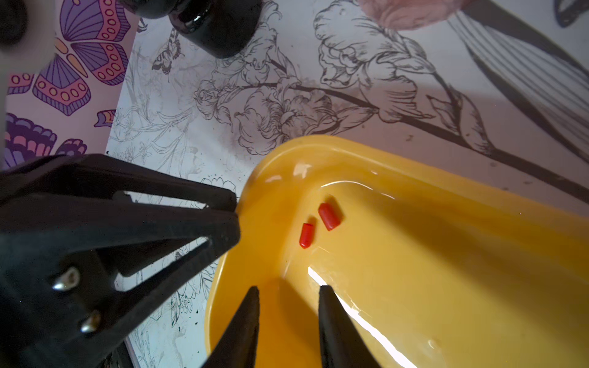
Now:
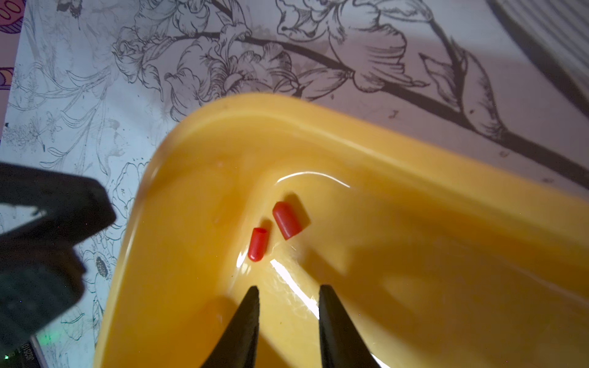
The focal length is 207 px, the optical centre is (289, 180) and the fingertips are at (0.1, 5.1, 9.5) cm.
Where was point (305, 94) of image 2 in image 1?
[342, 125]
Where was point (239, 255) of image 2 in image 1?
[292, 245]
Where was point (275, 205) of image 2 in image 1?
[320, 205]
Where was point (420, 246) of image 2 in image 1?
[425, 231]
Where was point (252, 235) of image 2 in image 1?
[302, 229]
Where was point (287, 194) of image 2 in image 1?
[327, 197]
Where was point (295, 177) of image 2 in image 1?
[333, 185]
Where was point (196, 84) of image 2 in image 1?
[259, 120]
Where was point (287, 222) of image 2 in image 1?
[329, 218]
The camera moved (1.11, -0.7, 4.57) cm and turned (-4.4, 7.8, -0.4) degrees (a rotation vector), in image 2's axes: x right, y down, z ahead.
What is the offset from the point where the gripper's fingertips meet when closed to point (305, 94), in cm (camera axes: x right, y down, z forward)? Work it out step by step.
Match in image 1: (342, 125)
Lens distortion: small
Corrected for the turn = (342, 125) rotated by (4.4, -7.8, 0.4) degrees = (314, 109)
Parallax in y = 109 - 94 = 15 px
Pixels from centre = 109 - 180 = -71 px
Depth = (focal length · move down - pixels from centre · move ahead) / parallax = (207 · (-0.7) - (-71) · 4.57) / 15 = (-144.9 - (-324.47)) / 15 = 179.57 / 15 = 12.0 cm
Right of the camera ≈ 0.9 cm
Down from the camera ≈ -4.6 cm
Offset = (right, down, depth) - fingertips = (0.9, -4.6, 12.0) - (0.1, 5.1, 9.5) = (0.8, -9.7, 2.5) cm
Would the fingertips close on that exact spot? no
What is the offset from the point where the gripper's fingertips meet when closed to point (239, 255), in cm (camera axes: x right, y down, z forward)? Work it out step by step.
Match in image 1: (292, 245)
Lens distortion: small
Corrected for the turn = (292, 245) rotated by (4.4, -7.8, 0.4) degrees = (264, 228)
Parallax in y = 228 - 255 = -27 px
Pixels from centre = 228 - 180 = 48 px
Depth = (focal length · move down - pixels from centre · move ahead) / parallax = (207 · (-0.7) - 48 · 4.57) / (-27) = (-144.9 - 219.36) / (-27) = -364.26 / (-27) = 13.5 cm
Right of the camera ≈ -3.3 cm
Down from the camera ≈ 4.6 cm
Offset = (right, down, depth) - fingertips = (-3.3, 4.6, 13.5) - (0.1, 5.1, 9.5) = (-3.4, -0.5, 4.0) cm
Would the fingertips close on that exact spot? no
